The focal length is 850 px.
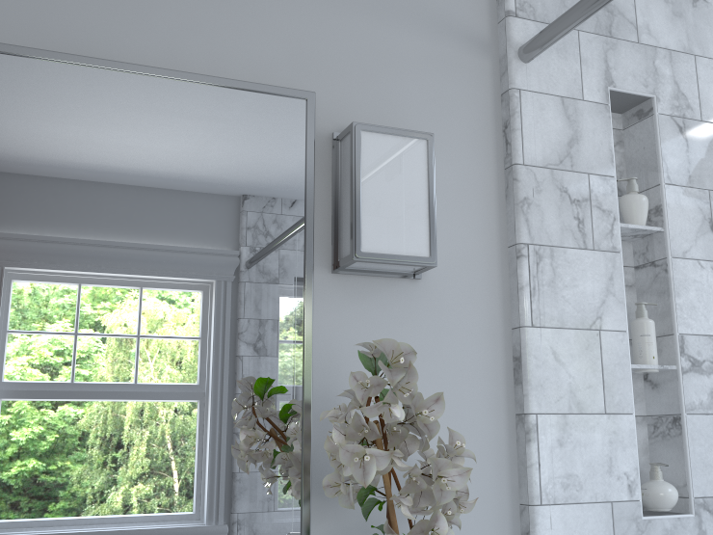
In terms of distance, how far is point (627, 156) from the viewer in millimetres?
5252

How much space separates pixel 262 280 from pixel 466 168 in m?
0.49

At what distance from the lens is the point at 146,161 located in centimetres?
143

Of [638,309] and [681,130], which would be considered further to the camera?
[681,130]

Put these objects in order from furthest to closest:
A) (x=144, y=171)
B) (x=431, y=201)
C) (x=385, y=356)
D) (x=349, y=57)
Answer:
(x=349, y=57)
(x=431, y=201)
(x=144, y=171)
(x=385, y=356)

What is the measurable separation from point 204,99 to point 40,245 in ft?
1.21

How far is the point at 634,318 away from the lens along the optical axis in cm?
479

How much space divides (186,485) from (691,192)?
4219 millimetres

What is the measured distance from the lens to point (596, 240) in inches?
198

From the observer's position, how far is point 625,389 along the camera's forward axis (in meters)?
4.49

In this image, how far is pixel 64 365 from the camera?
1321 mm

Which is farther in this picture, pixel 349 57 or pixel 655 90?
pixel 655 90

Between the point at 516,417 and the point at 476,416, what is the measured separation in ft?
0.28

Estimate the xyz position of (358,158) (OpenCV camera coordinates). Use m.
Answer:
(0.00, -0.19, 1.50)

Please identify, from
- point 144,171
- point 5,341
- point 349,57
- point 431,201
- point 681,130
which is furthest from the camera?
point 681,130

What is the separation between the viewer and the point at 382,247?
148 cm

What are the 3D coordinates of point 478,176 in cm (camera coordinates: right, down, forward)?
(24, -18, 169)

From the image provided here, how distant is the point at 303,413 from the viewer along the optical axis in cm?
144

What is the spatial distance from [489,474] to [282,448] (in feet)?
1.33

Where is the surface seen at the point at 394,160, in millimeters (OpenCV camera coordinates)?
(68, -192, 1524)

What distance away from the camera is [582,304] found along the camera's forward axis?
4.88 metres

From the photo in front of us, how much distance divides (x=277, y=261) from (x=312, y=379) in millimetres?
212

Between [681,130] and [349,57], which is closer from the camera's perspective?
[349,57]
